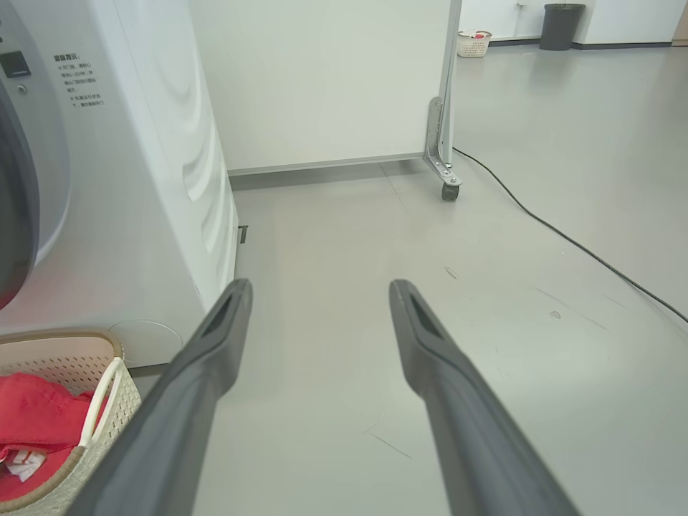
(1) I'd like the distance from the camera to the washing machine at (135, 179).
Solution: Somewhere near 34 centimeters.
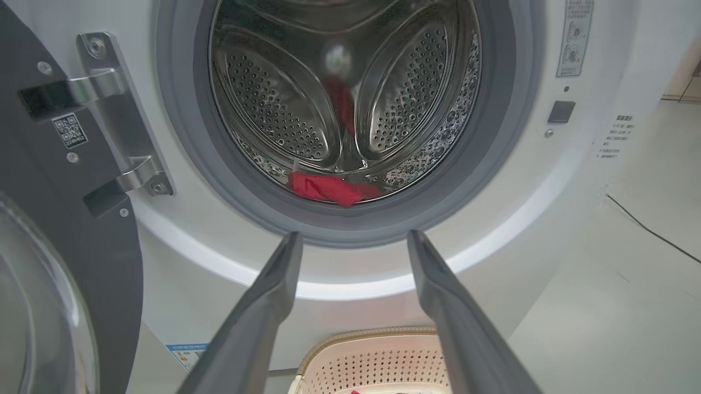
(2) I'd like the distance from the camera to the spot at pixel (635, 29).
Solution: Somewhere near 20 centimeters.
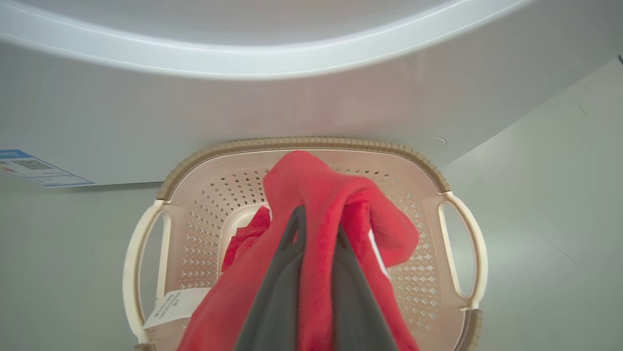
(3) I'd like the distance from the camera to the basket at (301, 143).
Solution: Somewhere near 23 centimeters.
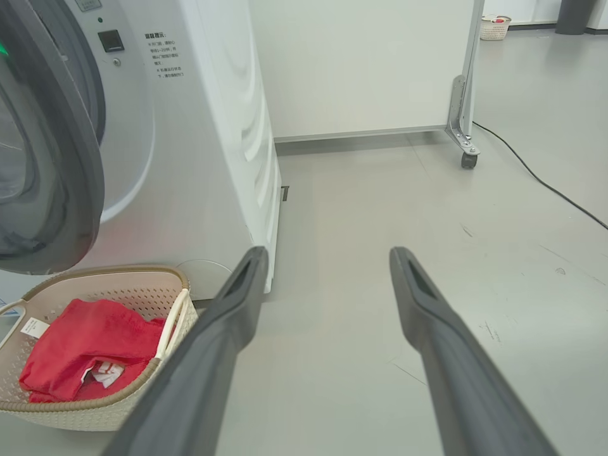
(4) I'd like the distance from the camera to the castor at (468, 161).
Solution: Somewhere near 90 centimeters.
